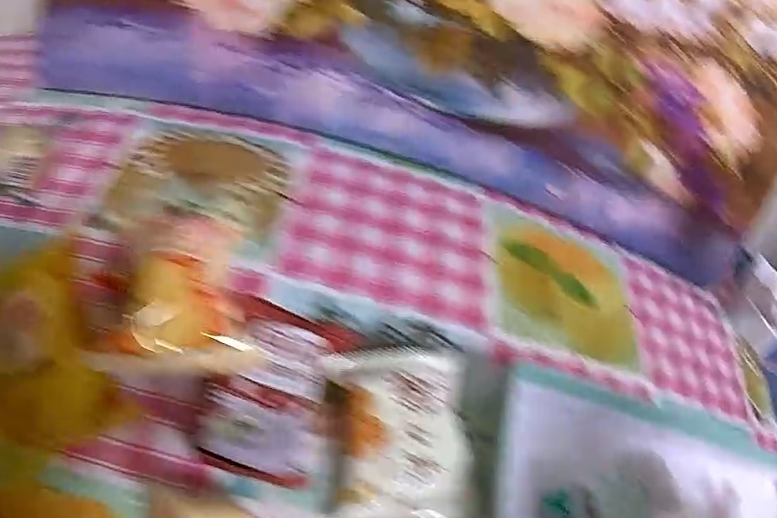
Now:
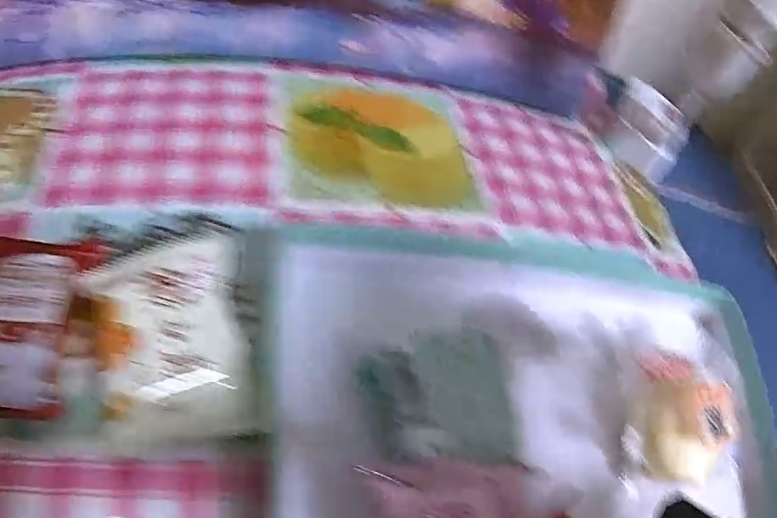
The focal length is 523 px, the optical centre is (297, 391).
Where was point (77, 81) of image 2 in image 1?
[308, 154]
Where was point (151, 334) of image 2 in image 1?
[398, 432]
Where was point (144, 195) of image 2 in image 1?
[375, 291]
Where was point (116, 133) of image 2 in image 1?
[348, 220]
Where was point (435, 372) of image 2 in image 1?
[609, 511]
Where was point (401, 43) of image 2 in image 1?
[593, 198]
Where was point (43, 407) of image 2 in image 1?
[288, 476]
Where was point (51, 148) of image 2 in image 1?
[286, 215]
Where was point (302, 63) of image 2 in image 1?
[507, 195]
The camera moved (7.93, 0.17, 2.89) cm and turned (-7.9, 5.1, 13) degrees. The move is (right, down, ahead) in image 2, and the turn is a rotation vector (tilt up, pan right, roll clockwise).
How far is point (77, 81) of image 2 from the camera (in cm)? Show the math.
Match in image 1: (308, 154)
Lens distortion: too large to triangulate
Depth by eye: about 27.0 cm
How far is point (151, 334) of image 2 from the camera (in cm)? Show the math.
Match in image 1: (398, 432)
Lens distortion: small
Without the rotation = (398, 432) rotated by (7.9, -5.1, -13) degrees = (349, 342)
Disparity in x = 349 - 151 = 198 px
Pixels from centre = 349 - 297 = 52 px
Depth = (focal length * move right - pixels from centre * move ahead) / disparity = (523 * 7.93 - 52 * 2.89) / 198 = (4147.39 - 150.28) / 198 = 3997.11 / 198 = 20.2 cm
